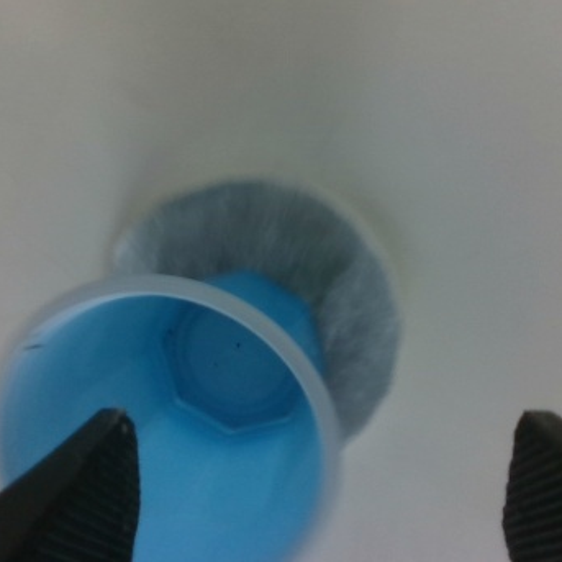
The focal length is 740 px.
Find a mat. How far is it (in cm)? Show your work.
Position in the image: (336, 284)
Opposite edges: (170, 200), (394, 365)
Size in the image = sqrt((394 - 170)^2 + (365 - 200)^2) = 278 px
Real size: about 7.8 cm
Depth = focal length * real size / size in the image = 740 * 7.8 / 278 = 20.8 cm
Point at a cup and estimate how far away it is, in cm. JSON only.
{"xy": [169, 402], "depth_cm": 21.7}
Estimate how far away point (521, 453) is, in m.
0.111
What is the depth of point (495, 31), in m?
0.188
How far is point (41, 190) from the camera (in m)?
0.214
